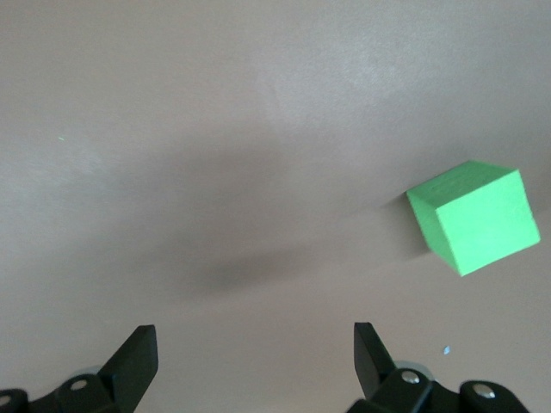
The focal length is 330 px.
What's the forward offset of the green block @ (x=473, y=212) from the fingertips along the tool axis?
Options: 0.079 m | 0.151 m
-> 0.079 m
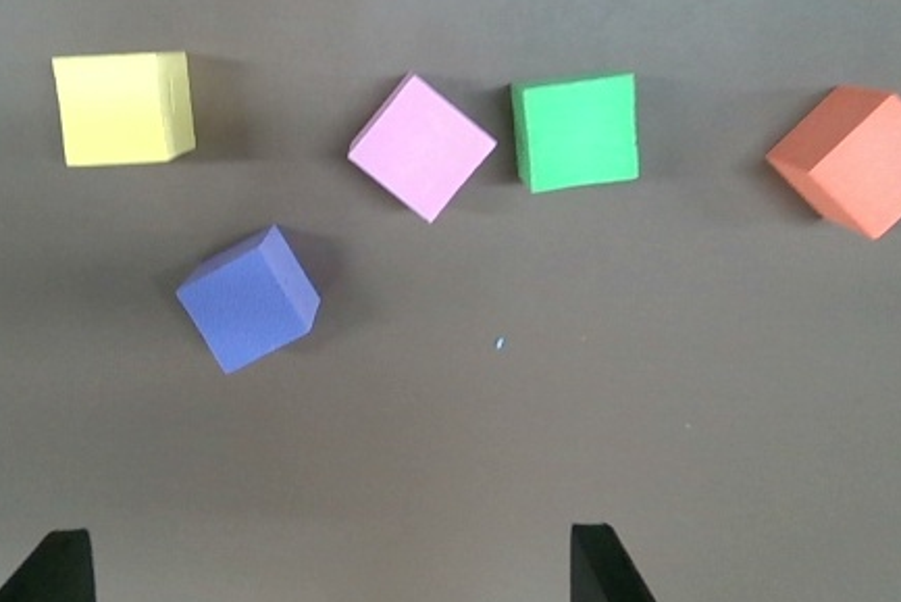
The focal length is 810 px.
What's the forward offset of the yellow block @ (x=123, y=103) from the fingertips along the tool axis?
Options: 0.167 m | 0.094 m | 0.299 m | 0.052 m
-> 0.299 m
